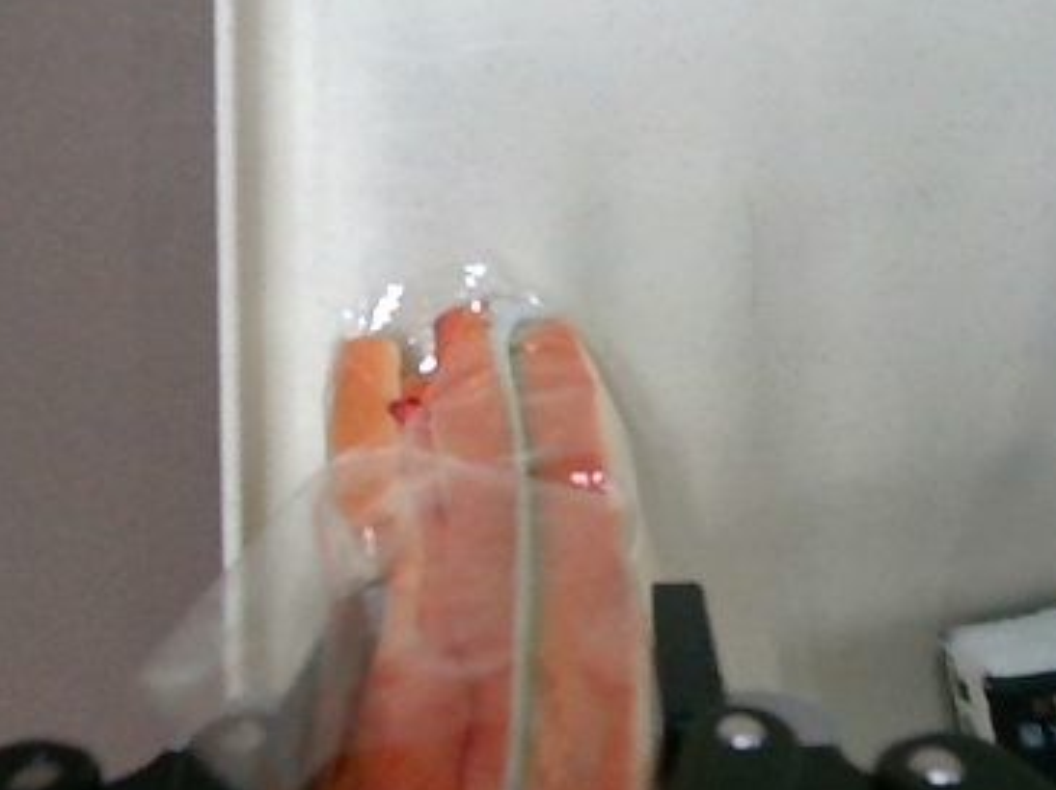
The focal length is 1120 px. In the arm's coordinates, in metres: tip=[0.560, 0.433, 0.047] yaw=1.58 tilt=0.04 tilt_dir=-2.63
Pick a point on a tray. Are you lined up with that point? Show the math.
Tray: at (979, 189)
Going straight down, the gripper lands at: (532, 633)
Gap right in the picture ≈ 0.077 m
Gap up in the picture ≈ 0.058 m
Picture right, in the arm's axes = (cos(yaw), sin(yaw)) = (cos(1.58), sin(1.58)) = (-0.009, 1.000)
Picture up, in the arm's axes = (-sin(yaw), cos(yaw)) = (-1.000, -0.009)
Move = gap right · picture right + gap up · picture up = 0.077 · (-0.009, 1.000) + 0.058 · (-1.000, -0.009) = (-0.059, 0.076) m
Goal = tip + move = (0.560, 0.433) + (-0.059, 0.076) = (0.501, 0.509) m
Length of the move = √((-0.059)² + 0.076²) = 0.096 m
Lined up (within 0.02 m)? 0.096 ≥ 0.02, so no
